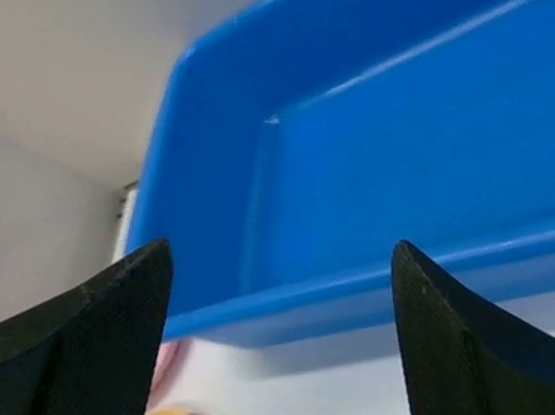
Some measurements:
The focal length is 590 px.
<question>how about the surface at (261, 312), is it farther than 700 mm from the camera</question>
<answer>no</answer>
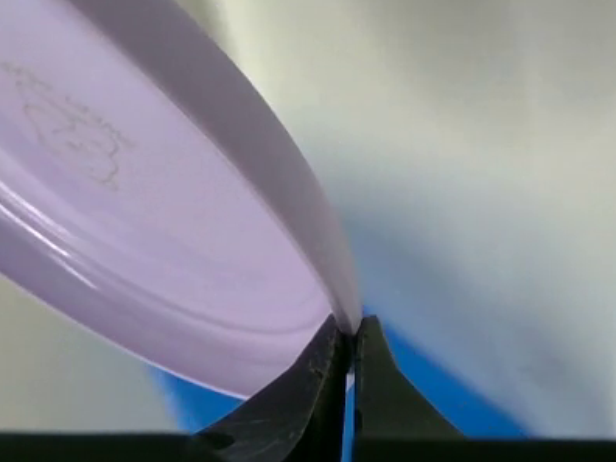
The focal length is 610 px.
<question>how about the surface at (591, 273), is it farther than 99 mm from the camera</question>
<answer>yes</answer>
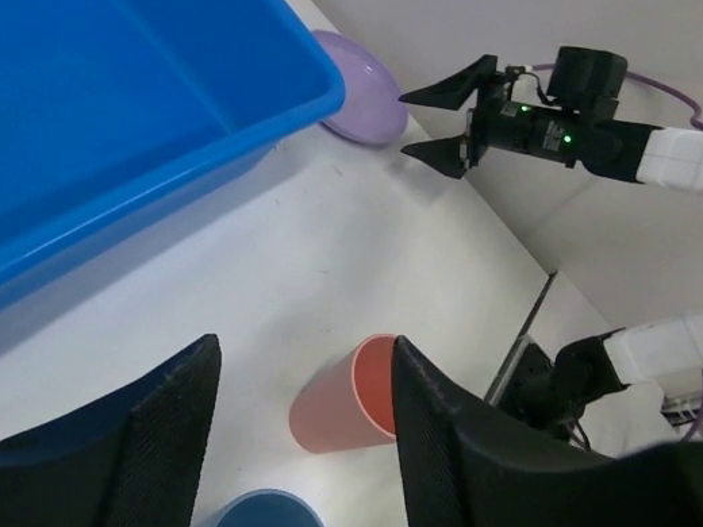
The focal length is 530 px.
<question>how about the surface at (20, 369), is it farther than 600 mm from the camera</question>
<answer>no</answer>
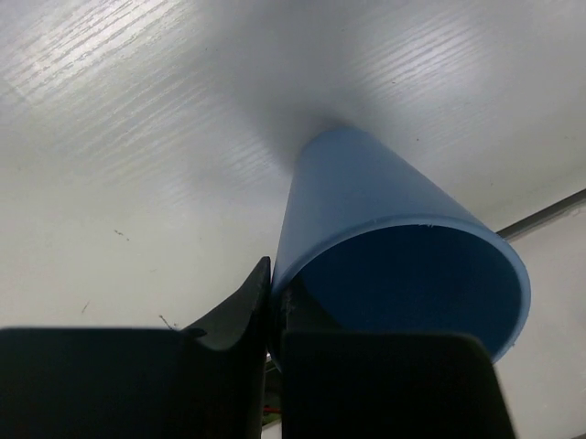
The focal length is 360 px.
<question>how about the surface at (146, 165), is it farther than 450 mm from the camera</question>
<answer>no</answer>
